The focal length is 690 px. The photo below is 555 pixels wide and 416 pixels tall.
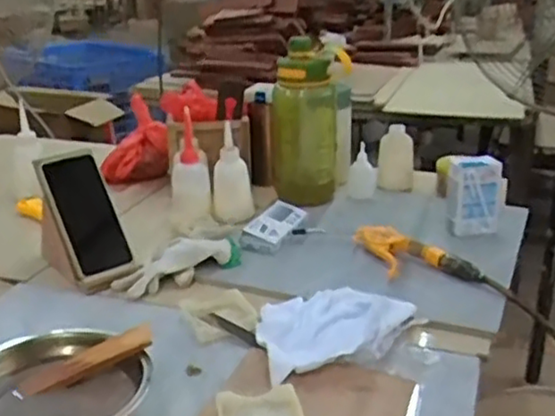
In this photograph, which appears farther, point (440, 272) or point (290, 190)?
point (290, 190)

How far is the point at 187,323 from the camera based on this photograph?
80.4 cm

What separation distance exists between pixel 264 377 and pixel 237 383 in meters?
0.031

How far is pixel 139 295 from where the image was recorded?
2.914 feet

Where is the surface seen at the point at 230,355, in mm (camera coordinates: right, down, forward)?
(-52, 162, 756)

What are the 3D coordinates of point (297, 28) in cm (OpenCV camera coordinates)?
(6.8, -61.9, 236.7)

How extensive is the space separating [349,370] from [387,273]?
9.50 inches

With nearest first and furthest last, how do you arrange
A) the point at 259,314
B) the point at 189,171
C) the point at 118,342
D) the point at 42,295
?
1. the point at 118,342
2. the point at 259,314
3. the point at 42,295
4. the point at 189,171

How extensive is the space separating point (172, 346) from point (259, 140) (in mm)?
569

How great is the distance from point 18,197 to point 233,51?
1330 millimetres

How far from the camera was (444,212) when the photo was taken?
1099 millimetres

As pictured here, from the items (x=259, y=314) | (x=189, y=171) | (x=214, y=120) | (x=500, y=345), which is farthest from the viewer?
(x=500, y=345)

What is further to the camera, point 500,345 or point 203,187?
point 500,345

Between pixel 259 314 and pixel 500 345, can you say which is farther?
pixel 500 345

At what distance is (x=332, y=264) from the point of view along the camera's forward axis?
998 mm

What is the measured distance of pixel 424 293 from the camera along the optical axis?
0.924 m

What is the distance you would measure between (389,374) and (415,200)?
0.486m

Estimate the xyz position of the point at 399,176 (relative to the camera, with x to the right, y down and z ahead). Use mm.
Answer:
(234, -61, 1331)

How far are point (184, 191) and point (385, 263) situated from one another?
36.7 centimetres

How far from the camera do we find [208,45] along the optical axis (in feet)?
7.936

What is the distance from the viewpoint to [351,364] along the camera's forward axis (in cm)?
72.2

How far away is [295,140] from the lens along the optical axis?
115.9 cm

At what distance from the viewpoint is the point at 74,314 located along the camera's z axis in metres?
0.845
